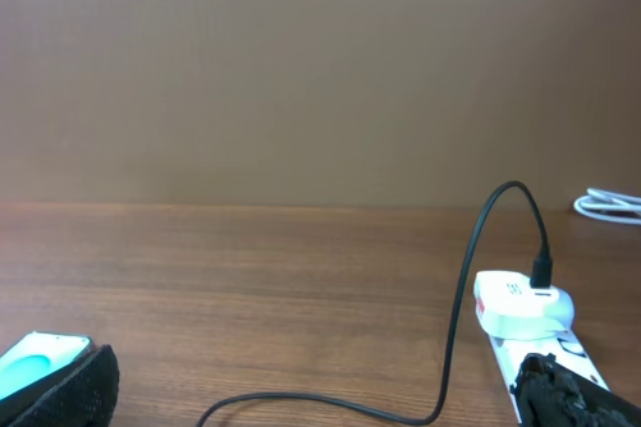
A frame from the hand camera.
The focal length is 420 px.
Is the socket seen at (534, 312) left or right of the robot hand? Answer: Right
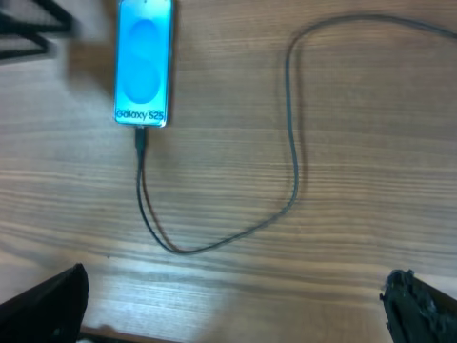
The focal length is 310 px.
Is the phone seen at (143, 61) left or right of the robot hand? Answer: Left
